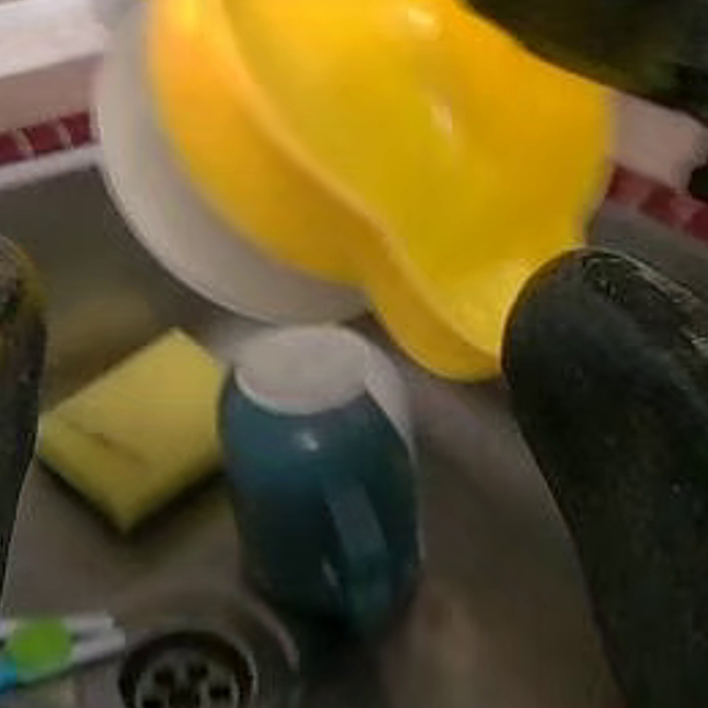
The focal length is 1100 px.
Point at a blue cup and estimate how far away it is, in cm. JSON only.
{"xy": [314, 404], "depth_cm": 41.7}
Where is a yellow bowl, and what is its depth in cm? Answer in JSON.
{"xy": [363, 126], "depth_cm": 25.9}
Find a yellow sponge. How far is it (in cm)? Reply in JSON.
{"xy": [132, 439], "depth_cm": 49.5}
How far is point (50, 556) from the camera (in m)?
0.476
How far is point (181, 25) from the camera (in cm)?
21.1
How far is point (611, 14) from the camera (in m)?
0.231
